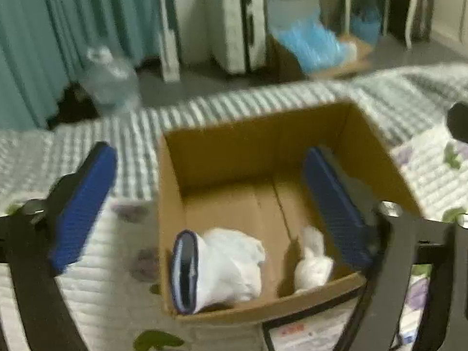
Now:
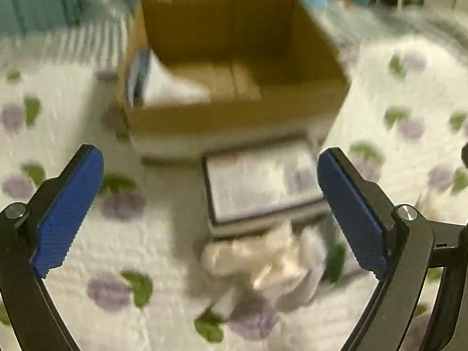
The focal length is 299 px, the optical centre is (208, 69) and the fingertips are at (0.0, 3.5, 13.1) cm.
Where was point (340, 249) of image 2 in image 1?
out of view
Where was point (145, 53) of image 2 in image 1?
[190, 238]
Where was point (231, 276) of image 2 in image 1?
out of view
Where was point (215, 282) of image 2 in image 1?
out of view
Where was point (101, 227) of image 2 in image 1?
out of view
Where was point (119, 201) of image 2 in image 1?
out of view
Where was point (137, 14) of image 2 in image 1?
[160, 145]
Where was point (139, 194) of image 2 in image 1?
out of view
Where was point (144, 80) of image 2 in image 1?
[194, 274]
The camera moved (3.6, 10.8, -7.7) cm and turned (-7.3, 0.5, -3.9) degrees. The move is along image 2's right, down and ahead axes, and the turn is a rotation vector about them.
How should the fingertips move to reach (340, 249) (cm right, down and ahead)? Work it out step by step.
Match in image 1: out of view, so can't triangulate
Depth ≈ 19.7 cm
Right of the camera ≈ 11.0 cm
Down from the camera ≈ 14.9 cm
Offset = (right, down, depth) - fingertips = (11.0, 14.9, 19.7) - (0.0, 3.5, 13.1) = (11.0, 11.4, 6.6) cm
Is that point where the fingertips would close? no
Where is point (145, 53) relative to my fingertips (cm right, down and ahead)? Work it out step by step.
Match in image 1: (190, 238)
Lens distortion: too large to triangulate
Depth ≈ 27.8 cm
Right of the camera = (x - centre x) · depth / focal length = (145 - 208) · 27.8 / 299 = -5.9 cm
Down from the camera = (y - centre y) · depth / focal length = (53 - 69) · 27.8 / 299 = -1.5 cm
Offset = (right, down, depth) - fingertips = (-5.9, -1.5, 27.8) - (0.0, 3.5, 13.1) = (-5.9, -5.0, 14.7) cm
Is that point where the fingertips would close? no
